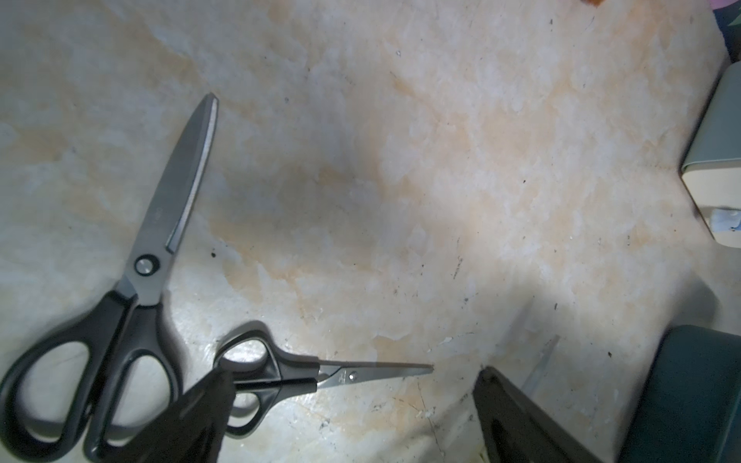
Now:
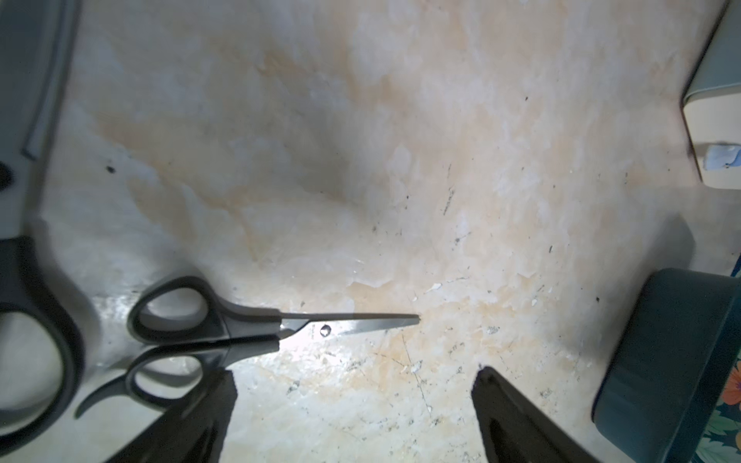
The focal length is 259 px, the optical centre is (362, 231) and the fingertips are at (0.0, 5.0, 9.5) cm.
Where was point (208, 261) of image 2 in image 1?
[270, 318]
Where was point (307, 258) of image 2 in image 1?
[341, 316]
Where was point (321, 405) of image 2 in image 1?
[347, 442]
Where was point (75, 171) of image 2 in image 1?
[192, 257]
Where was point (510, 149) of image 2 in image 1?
[511, 223]
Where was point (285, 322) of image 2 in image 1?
[322, 368]
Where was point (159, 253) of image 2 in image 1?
[237, 313]
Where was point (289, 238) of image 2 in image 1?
[328, 300]
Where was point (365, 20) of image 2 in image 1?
[391, 139]
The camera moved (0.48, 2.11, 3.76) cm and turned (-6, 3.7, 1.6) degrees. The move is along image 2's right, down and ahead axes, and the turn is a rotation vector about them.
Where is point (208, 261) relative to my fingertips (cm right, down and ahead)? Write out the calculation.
Same point in image 1: (270, 318)
Lens distortion: small
With the camera's turn undone = (270, 318) rotated by (6, -3.7, -1.6) degrees = (256, 293)
Shift in x = 256 - 208 = 48 px
Pixels from centre = 256 - 362 = -106 px
Depth = (focal length * move right - pixels from centre * move ahead) / shift = (259 * 0.48 - (-106) * 3.76) / 48 = (124.32 - (-398.56)) / 48 = 522.88 / 48 = 10.9 cm
Right of the camera = (x - centre x) * depth / focal length = (208 - 362) * 10.9 / 259 = -6.5 cm
Down from the camera = (y - centre y) * depth / focal length = (261 - 231) * 10.9 / 259 = 1.3 cm
Offset = (right, down, depth) - fingertips = (-6.5, 1.3, 10.9) - (0.0, 5.0, 9.5) = (-6.5, -3.7, 1.4) cm
Would closing now pinch that exact spot? no
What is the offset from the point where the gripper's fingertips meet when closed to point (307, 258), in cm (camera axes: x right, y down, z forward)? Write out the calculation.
Same point in image 1: (341, 316)
Lens distortion: small, but non-square pixels can throw off triangulation
Estimated depth ~ 13.2 cm
Right of the camera = (x - centre x) * depth / focal length = (307 - 362) * 13.2 / 259 = -2.8 cm
Down from the camera = (y - centre y) * depth / focal length = (258 - 231) * 13.2 / 259 = 1.4 cm
Offset = (right, down, depth) - fingertips = (-2.8, 1.4, 13.2) - (0.0, 5.0, 9.5) = (-2.8, -3.6, 3.7) cm
Would closing now pinch that exact spot? no
